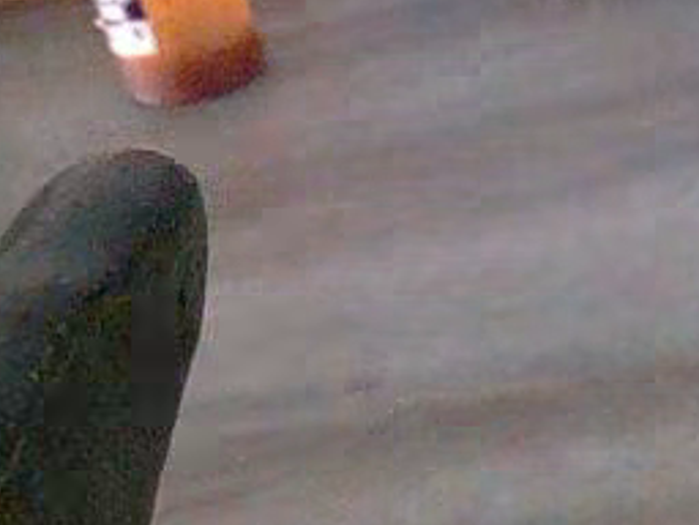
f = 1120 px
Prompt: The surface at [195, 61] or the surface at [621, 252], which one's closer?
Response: The surface at [621, 252]

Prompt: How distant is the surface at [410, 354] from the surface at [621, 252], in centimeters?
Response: 5.6 cm

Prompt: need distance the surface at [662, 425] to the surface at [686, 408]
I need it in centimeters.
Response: 0.6 cm

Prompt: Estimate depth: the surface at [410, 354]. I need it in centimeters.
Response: 24.8 cm

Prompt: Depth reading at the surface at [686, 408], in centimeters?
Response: 21.1 cm

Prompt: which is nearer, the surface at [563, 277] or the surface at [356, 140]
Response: The surface at [563, 277]

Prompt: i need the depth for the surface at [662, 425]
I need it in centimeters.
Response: 20.9 cm

